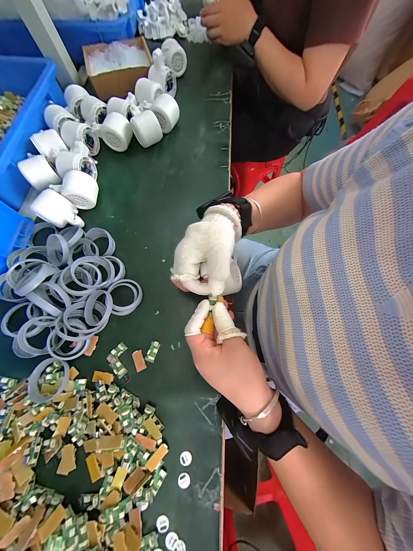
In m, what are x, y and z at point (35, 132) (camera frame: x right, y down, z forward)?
(-0.371, -0.312, 0.391)

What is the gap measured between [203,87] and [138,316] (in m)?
0.658

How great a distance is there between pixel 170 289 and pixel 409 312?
298 mm

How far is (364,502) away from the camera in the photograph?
0.610 ft

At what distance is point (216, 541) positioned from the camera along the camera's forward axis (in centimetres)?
23.9

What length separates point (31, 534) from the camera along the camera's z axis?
0.233 meters

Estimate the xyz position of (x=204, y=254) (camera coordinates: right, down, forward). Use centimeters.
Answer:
(-0.2, -2.8, 24.1)

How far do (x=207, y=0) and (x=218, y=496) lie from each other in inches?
42.85

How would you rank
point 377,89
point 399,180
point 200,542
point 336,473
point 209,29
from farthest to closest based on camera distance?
1. point 377,89
2. point 209,29
3. point 200,542
4. point 336,473
5. point 399,180

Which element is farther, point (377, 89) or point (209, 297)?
point (377, 89)

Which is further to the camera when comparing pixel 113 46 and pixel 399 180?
pixel 113 46

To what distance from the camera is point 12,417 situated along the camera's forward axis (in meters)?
0.276

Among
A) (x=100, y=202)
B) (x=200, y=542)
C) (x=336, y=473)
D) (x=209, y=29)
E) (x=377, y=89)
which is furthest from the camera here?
(x=377, y=89)

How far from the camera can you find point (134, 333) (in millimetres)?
315

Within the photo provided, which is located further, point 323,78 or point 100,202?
point 323,78

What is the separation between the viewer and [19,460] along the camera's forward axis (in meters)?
0.259

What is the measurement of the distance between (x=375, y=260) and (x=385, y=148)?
0.361 ft

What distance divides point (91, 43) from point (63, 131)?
33.8 centimetres

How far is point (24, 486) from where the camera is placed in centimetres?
25.0

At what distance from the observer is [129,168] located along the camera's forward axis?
428mm

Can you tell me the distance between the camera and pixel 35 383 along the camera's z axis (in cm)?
28.4

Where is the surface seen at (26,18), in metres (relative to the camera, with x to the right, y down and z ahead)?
(-0.391, -0.559, 0.391)

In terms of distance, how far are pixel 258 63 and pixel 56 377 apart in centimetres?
86.6
